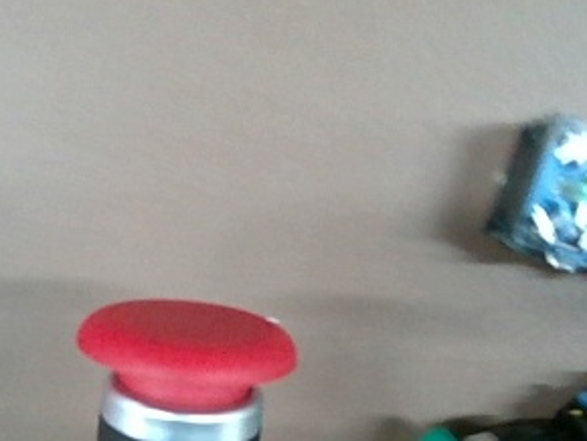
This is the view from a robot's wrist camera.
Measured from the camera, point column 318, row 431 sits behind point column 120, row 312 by 83mm.
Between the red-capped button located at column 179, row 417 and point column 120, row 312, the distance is 27mm.
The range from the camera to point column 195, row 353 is 125mm.
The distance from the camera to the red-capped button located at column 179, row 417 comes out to 123mm.
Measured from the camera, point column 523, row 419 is 225mm away.
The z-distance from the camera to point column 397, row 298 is 225mm.
